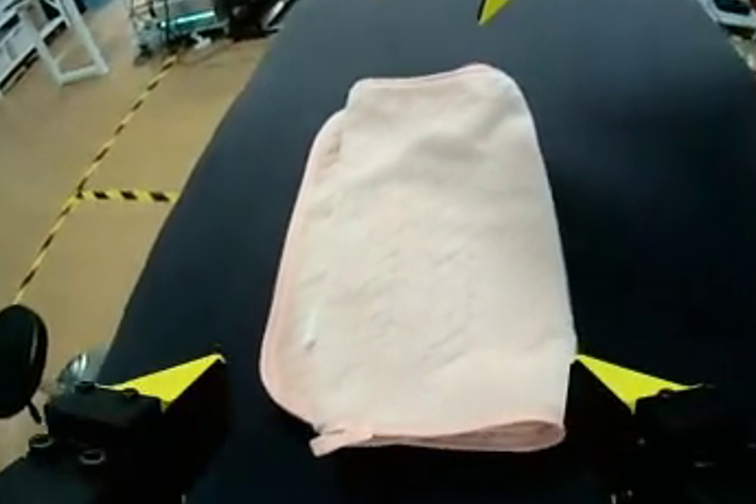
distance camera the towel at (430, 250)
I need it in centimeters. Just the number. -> 34.5
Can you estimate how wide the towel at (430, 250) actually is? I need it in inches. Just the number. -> 8.6
